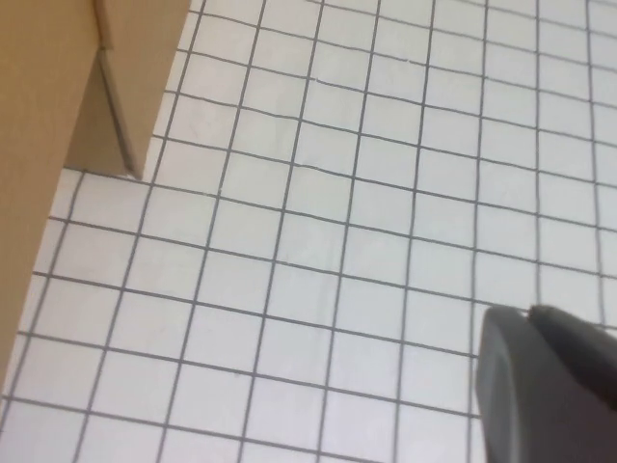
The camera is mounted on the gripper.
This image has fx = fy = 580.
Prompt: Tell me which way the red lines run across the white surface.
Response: The lines on the white surface are dark grey, not red, and they run in two crossing directions to form a grid.

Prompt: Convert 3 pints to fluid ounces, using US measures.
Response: Three US pints equal 48 US fluid ounces.

Prompt: How much distance separates the camera from point (58, 168) in cm?
Response: 26.4 cm

Prompt: I'm wondering how far the gridded table seen at (386, 192) is from point (82, 119). In cm, please.
Response: 21.8 cm

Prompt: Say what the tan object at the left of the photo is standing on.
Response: On the white gridded surface.

Prompt: I want the one farther from the camera, point (238, 370) or the gridded table seen at (386, 192).
Response: the gridded table seen at (386, 192)

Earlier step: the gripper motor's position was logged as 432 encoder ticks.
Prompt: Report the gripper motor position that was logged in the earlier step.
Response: The gripper motor position was logged as 432 encoder ticks.

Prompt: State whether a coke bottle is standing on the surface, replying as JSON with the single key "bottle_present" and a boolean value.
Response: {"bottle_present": false}

Prompt: How do point (380, 35) and point (569, 412) compare, which is closer to the camera?
Response: point (569, 412)

